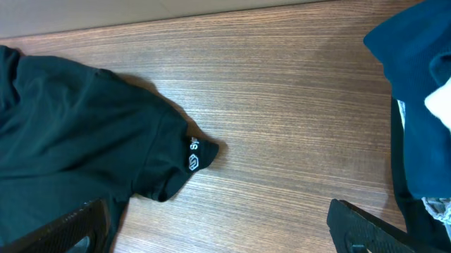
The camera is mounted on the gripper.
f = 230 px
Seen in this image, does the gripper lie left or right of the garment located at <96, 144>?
Right
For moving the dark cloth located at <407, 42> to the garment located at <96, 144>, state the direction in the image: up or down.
Down
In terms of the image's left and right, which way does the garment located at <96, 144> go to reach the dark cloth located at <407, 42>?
Right
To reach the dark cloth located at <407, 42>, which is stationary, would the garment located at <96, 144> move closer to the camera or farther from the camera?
Closer
